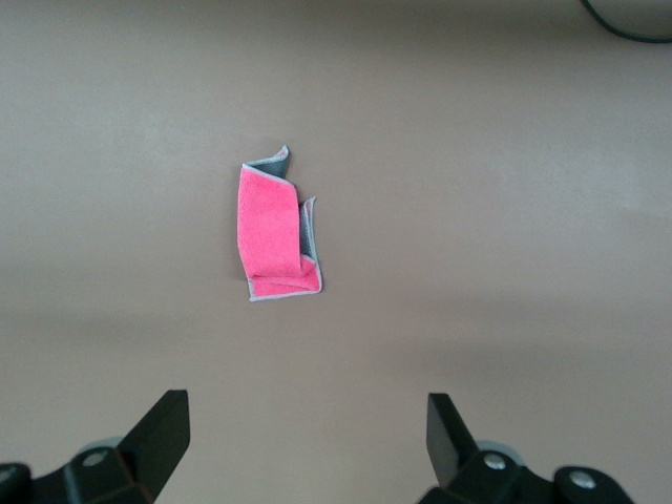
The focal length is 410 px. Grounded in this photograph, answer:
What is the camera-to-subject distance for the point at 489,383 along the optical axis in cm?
59.6

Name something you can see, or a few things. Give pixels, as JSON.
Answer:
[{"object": "cable", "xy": [629, 36]}]

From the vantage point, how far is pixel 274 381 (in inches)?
23.42

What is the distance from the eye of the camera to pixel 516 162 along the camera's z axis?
559 millimetres

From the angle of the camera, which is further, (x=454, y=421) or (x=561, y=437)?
(x=561, y=437)

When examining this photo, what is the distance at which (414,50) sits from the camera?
541 millimetres

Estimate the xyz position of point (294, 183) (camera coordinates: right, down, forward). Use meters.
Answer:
(-0.061, -0.098, 0.564)

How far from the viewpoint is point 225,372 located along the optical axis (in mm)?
593

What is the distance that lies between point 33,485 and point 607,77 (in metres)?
0.69

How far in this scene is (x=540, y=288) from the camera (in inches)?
22.81

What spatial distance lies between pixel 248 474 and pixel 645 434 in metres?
0.60

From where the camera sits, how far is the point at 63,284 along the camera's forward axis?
0.58 metres

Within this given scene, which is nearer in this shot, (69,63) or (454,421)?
(454,421)

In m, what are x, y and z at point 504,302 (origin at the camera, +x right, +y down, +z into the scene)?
(0.238, 0.071, 0.582)

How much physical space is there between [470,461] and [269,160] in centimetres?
49.3

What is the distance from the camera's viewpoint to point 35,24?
536 millimetres

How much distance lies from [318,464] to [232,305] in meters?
0.28

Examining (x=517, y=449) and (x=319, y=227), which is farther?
(x=517, y=449)
